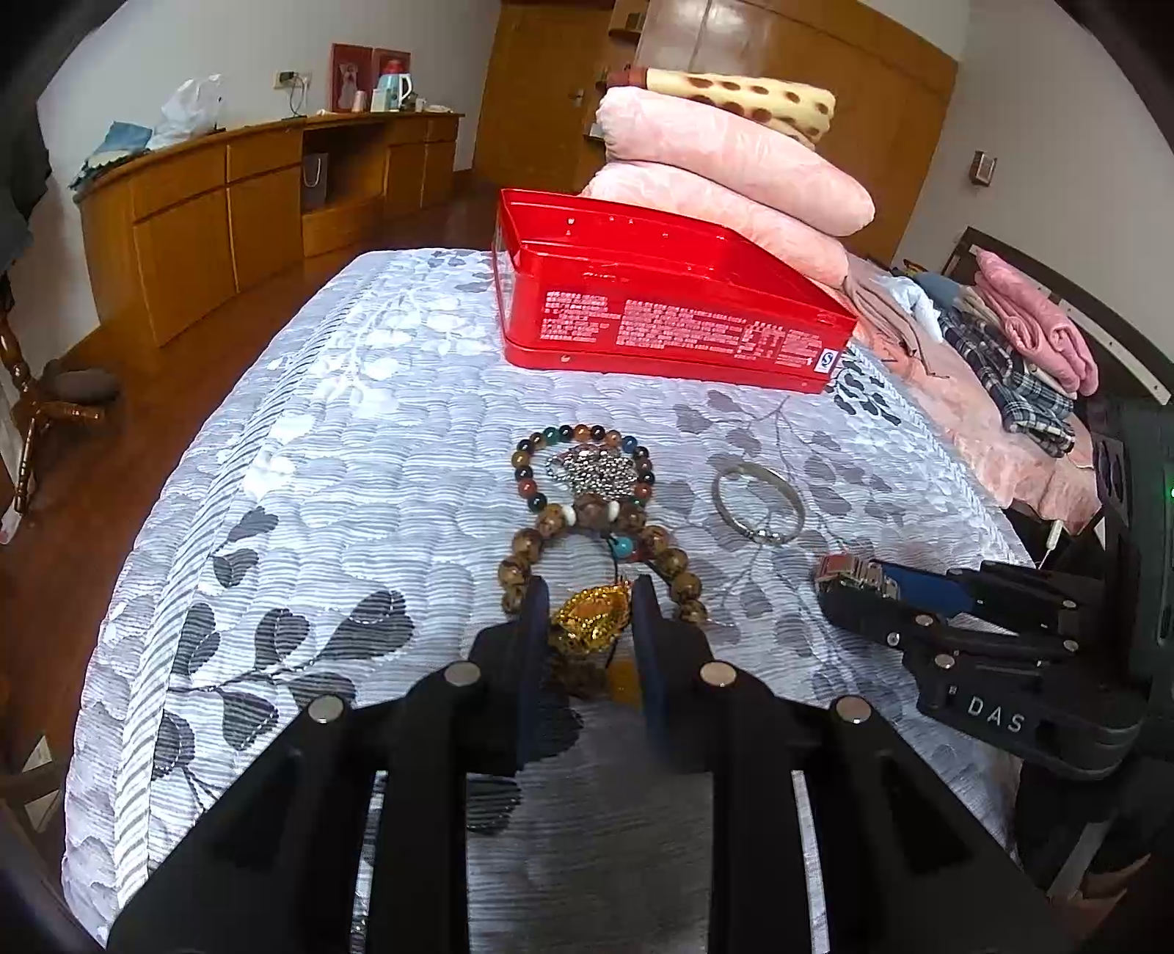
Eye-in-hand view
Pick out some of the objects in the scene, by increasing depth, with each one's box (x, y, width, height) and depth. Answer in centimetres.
- gold pendant: [550, 580, 81, 76], 11.6 cm
- brown bead bracelet: [497, 494, 211, 162], 11.6 cm
- multicolored bead bracelet: [510, 424, 146, 90], 19.0 cm
- wooden cabinet: [227, 165, 76, 126], 104.2 cm
- wooden cabinet: [384, 142, 44, 77], 174.1 cm
- wooden cabinet: [421, 142, 35, 66], 203.0 cm

